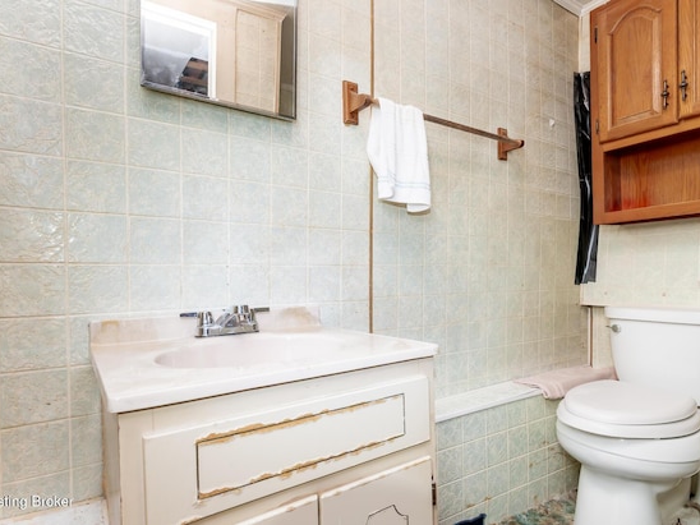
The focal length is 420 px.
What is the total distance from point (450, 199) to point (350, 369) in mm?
1020

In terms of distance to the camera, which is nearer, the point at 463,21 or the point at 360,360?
the point at 360,360

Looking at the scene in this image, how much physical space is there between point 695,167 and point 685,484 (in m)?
1.21

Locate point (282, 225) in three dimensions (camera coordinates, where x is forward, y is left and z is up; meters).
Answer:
(1.21, 0.20, 0.11)

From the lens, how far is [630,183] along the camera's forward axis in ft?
6.26

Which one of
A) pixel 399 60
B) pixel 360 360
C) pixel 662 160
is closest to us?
pixel 360 360

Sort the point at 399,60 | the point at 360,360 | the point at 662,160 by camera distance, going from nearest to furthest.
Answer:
the point at 360,360 < the point at 399,60 < the point at 662,160

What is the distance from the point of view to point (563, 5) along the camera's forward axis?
2.01 m

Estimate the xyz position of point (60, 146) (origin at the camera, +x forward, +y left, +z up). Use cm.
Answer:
(90, 64, 25)

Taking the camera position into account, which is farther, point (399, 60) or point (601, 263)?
point (601, 263)

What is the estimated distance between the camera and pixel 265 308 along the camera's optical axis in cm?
116

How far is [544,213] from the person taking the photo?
1921 millimetres

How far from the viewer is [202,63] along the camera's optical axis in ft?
3.45

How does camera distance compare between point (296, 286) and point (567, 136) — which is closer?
point (296, 286)

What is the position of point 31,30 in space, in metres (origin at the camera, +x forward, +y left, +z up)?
(0.88, 0.68, 0.50)

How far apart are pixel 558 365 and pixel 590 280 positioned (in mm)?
446

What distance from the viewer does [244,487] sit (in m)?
0.64

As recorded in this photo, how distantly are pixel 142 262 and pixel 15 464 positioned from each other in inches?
19.0

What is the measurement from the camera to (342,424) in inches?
29.3

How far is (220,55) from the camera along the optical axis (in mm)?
1079

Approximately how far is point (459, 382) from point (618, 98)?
53.5 inches

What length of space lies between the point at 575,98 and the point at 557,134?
0.77ft

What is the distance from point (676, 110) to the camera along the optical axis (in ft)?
5.14
